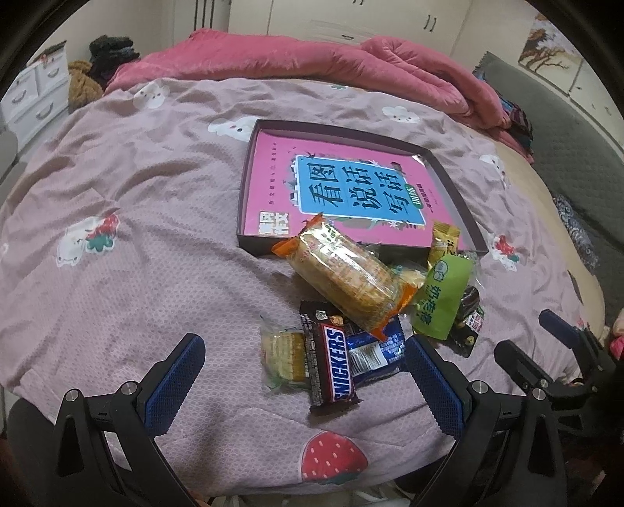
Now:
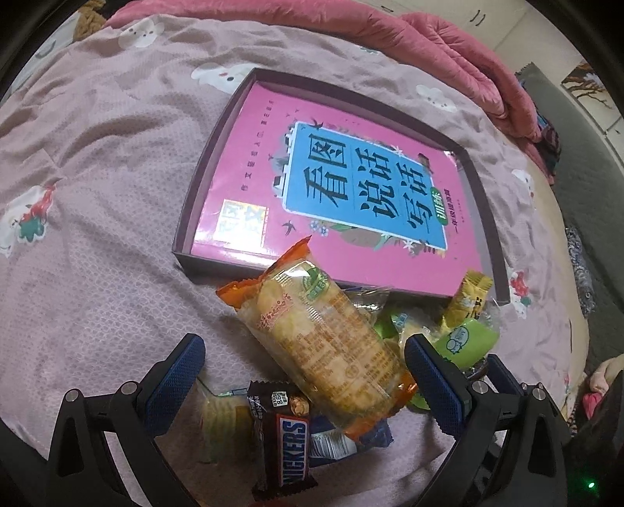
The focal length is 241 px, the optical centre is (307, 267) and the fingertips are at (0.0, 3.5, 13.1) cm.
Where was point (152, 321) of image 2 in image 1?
[223, 284]
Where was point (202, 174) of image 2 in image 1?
[243, 193]
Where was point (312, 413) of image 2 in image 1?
[345, 322]
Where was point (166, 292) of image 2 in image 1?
[232, 265]
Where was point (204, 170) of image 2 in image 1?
[244, 191]
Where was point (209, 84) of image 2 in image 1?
[226, 134]
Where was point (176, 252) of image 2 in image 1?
[240, 234]
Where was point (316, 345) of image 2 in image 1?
[338, 263]
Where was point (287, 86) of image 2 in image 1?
[283, 130]
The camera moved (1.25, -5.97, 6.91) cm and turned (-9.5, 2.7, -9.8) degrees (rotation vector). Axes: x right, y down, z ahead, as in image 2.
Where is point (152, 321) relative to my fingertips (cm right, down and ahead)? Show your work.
Same point in image 1: (223, 284)
Lens distortion: too large to triangulate
Depth by eye ≈ 11.5 cm
Right of the camera ≈ -8.9 cm
Down from the camera ≈ 3.1 cm
Offset = (right, down, depth) - fingertips = (-8.9, 3.1, 11.5) - (0.0, 3.5, 13.1) = (-8.9, -0.4, -1.6) cm
Between the fingers? no
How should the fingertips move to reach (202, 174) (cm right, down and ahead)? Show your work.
Same point in image 1: (243, 193)
Lens distortion: too large to triangulate
Depth by eye ≈ 14.2 cm
Right of the camera ≈ -7.1 cm
Down from the camera ≈ -6.2 cm
Offset = (right, down, depth) - fingertips = (-7.1, -6.2, 14.2) - (0.0, 3.5, 13.1) = (-7.1, -9.7, 1.1) cm
Between the fingers? no
